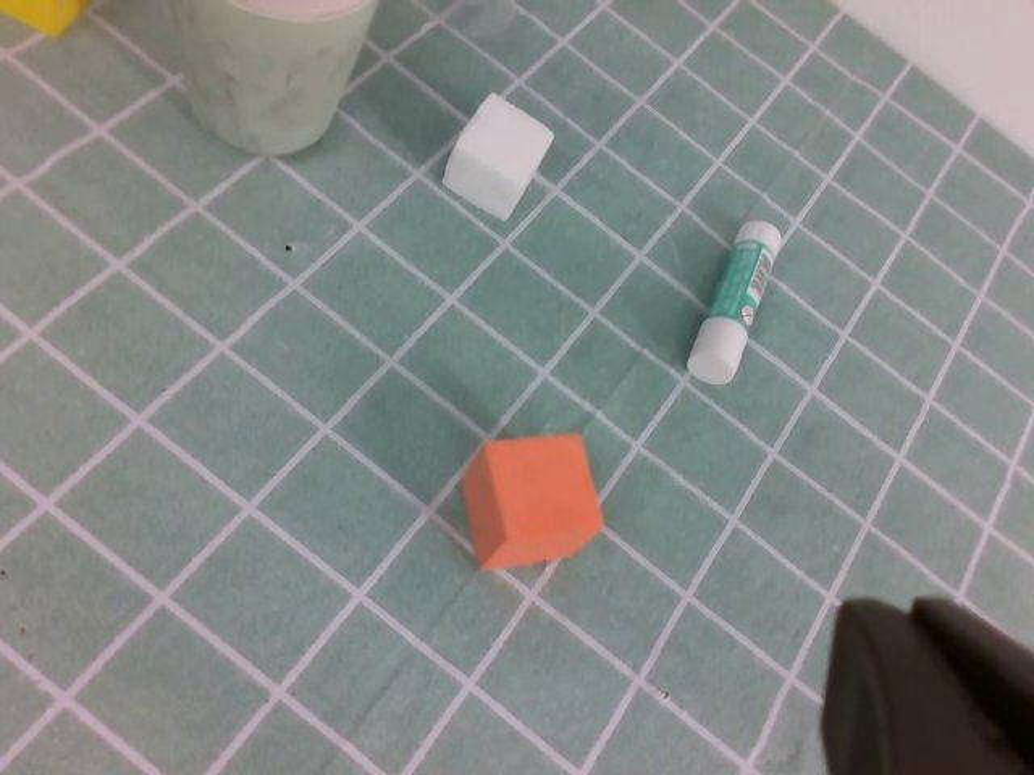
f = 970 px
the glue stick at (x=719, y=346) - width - 20mm.
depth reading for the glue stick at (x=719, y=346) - 412mm.
